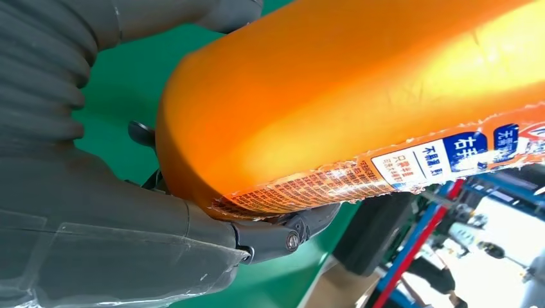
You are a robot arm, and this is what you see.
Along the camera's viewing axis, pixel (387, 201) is 30 inches out.
